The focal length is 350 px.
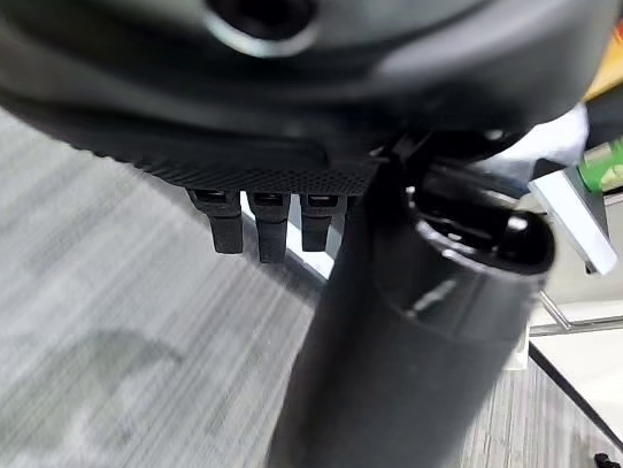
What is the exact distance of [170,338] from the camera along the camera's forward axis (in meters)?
0.607

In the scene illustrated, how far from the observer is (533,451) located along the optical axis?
3.471ft

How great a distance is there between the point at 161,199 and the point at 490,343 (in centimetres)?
71.3

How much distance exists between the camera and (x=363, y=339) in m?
0.065

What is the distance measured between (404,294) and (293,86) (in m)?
0.038

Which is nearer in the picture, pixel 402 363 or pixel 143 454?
pixel 402 363

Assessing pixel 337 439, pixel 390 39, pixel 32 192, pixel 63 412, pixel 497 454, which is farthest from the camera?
pixel 497 454

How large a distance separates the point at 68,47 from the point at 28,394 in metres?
0.620

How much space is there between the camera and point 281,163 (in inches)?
2.71

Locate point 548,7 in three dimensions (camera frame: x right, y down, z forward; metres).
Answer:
(0.028, -0.026, 0.042)

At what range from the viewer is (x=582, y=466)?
117.7cm

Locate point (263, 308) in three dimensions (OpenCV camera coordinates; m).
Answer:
(-0.100, 0.157, 0.722)

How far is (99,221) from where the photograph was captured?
2.016 feet

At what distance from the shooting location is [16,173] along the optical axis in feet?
1.886

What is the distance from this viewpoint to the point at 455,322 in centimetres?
5.7

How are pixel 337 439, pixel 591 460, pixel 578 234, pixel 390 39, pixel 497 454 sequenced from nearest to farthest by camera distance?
1. pixel 390 39
2. pixel 337 439
3. pixel 578 234
4. pixel 497 454
5. pixel 591 460

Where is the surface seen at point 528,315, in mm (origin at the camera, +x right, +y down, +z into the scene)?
(38, 14, 60)

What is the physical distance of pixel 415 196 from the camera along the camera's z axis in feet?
0.210

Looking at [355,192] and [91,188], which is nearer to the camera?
[355,192]

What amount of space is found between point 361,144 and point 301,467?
7.1cm

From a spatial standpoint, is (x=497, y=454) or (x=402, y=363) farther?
(x=497, y=454)

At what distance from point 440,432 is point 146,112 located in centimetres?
7.8

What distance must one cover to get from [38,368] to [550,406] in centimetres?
147.2
